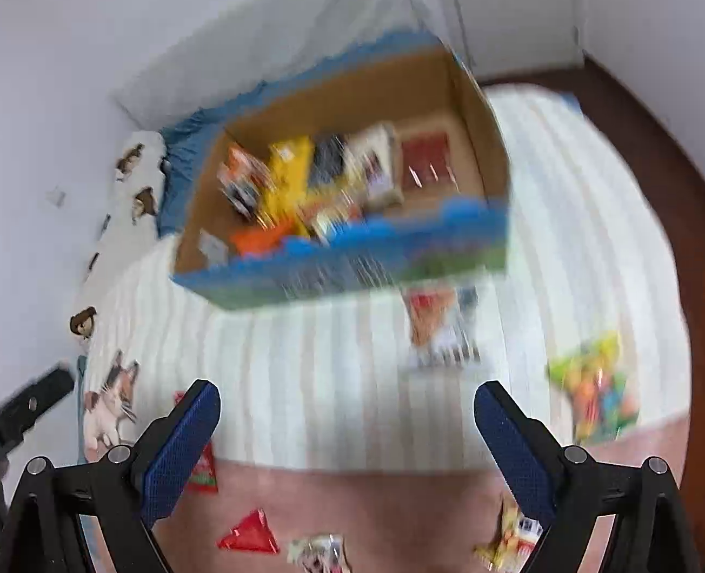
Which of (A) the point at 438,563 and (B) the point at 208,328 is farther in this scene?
(B) the point at 208,328

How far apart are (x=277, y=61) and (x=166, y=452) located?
166.8 cm

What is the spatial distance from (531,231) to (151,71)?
176.8 cm

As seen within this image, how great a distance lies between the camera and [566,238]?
280 millimetres

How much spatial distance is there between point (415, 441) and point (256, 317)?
228 millimetres

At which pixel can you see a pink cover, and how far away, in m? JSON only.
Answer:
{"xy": [403, 519], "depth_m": 0.252}

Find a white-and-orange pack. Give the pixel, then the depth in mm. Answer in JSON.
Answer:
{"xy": [438, 327], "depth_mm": 300}

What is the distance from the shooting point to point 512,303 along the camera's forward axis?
28.1 cm

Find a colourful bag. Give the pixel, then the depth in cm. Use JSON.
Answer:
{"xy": [594, 389], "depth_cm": 21.8}

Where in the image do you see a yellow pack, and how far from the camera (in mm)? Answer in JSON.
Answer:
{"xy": [511, 546], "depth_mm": 202}

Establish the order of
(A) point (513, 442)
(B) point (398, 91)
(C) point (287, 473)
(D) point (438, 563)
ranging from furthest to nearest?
(B) point (398, 91)
(C) point (287, 473)
(D) point (438, 563)
(A) point (513, 442)

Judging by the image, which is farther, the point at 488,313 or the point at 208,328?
the point at 208,328

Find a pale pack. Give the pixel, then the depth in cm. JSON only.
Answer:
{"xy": [321, 559], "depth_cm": 25.6}

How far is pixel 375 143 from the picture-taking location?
383mm

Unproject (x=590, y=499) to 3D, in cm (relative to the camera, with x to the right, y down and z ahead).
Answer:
(5.4, 4.7, 4.9)

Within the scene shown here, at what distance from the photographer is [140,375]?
0.410 meters

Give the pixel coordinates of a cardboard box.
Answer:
[478,140]

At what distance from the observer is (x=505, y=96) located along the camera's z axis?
0.381 meters

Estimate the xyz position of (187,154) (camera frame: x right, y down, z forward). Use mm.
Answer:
(-738, -598, 1294)

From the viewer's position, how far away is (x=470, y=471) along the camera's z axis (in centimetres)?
24.4

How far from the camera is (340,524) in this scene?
0.269 metres

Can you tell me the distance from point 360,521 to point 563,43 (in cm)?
226.7

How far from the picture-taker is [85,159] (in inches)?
41.28
